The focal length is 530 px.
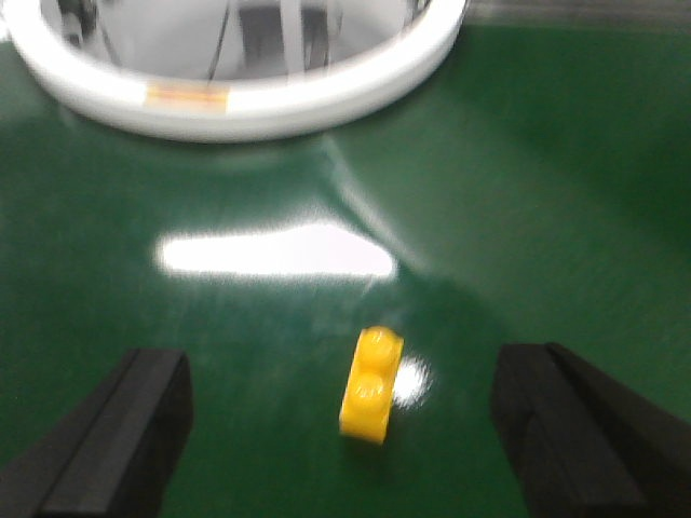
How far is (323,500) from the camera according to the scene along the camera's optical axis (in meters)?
0.371

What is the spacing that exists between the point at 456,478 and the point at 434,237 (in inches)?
9.19

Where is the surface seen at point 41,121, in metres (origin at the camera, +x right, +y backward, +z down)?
(-0.355, -0.636, -0.142)

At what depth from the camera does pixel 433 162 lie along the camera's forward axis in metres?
0.618

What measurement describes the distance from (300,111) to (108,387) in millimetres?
468

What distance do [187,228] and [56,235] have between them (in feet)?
0.414

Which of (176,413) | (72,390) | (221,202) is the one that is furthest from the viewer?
(221,202)

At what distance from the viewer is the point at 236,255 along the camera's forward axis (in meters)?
0.518

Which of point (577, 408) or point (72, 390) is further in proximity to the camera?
point (72, 390)

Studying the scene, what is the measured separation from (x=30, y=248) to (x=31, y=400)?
0.167 m

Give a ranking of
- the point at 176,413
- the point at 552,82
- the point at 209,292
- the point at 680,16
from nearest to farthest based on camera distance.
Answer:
the point at 176,413
the point at 209,292
the point at 552,82
the point at 680,16

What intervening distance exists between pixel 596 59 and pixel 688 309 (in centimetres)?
37.2

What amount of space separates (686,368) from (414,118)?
371 mm

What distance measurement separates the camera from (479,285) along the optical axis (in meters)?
0.498

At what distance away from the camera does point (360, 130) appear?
606 millimetres

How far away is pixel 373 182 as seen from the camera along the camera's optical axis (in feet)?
1.942

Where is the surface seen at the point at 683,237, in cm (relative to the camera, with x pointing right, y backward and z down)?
(34.1, -53.9, -0.4)

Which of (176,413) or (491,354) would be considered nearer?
(176,413)

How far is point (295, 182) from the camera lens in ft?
1.912

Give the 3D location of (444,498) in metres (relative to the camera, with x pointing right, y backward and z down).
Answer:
(0.070, -0.371, 0.176)

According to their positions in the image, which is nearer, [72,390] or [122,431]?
[122,431]

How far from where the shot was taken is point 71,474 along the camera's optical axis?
76 mm

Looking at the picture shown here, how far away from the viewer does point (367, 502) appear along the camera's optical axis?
36.9 centimetres
